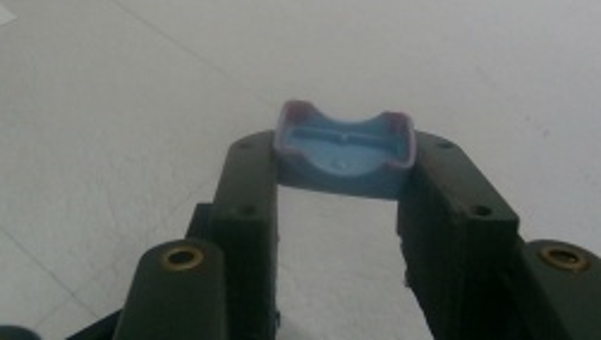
I'm checking: the spot at 427,166 further than 130 mm from the camera?
No

Camera-to-small blue plastic cap at pixel 343,149 range? Answer in a sentence.
In this image, the depth of the small blue plastic cap at pixel 343,149 is roughly 84 mm.

Is distance camera to the spot at 243,61 smaller than 330 mm?
Yes

Tell me how far into the scene the spot at 583,137 sits, measured from the camera. Answer in a sentence.
The camera is separated from the spot at 583,137 by 215 mm.

Can you tell how far the spot at 211,104 is from the camera? Answer in a sentence.
The range from the camera to the spot at 211,104 is 184 mm.

Distance of the spot at 85,15 from camera < 300 mm?
Yes

What is the depth value of the spot at 209,180? Answer in a sentence.
From the viewpoint of this photo, the spot at 209,180 is 163 mm away.

Give the 3D distance separating the small blue plastic cap at pixel 343,149 and the spot at 360,113. Answer in a sentence.
The Euclidean distance from the small blue plastic cap at pixel 343,149 to the spot at 360,113 measures 116 mm.

